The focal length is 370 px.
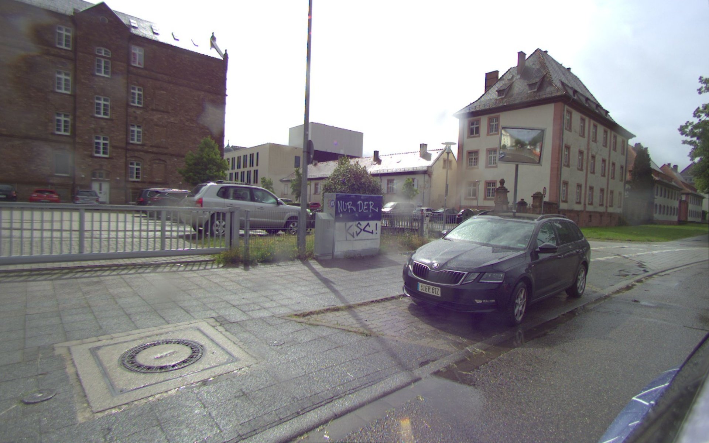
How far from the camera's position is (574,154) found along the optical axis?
35552 millimetres

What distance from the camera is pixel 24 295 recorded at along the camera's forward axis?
485 cm

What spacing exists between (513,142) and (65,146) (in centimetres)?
4353

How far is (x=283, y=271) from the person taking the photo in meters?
7.29

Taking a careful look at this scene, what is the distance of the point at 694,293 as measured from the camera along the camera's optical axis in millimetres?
7236

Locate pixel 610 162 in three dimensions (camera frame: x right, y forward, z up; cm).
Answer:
(3059, 4298, 622)

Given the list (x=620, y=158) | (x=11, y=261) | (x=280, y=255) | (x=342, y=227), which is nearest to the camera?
(x=11, y=261)

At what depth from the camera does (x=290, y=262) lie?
8338 millimetres

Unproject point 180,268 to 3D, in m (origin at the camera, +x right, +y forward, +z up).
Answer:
(-3.30, 7.15, -0.96)

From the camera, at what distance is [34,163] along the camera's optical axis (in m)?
33.7

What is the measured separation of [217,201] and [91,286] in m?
5.88

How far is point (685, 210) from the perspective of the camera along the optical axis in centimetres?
7679

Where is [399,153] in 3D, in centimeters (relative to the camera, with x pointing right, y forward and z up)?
(716, 5279, 888)

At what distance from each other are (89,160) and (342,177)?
34143 millimetres

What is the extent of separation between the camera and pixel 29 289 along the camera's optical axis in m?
5.06

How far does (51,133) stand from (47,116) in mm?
1524

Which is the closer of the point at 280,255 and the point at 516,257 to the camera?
the point at 516,257

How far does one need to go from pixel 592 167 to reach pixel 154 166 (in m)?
47.1

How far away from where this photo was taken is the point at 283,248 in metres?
8.81

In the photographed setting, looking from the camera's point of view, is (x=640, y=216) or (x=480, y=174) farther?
(x=640, y=216)

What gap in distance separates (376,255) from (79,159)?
37297mm

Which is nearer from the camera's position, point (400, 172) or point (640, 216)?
point (400, 172)

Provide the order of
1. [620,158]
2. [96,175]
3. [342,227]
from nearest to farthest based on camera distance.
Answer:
1. [342,227]
2. [96,175]
3. [620,158]
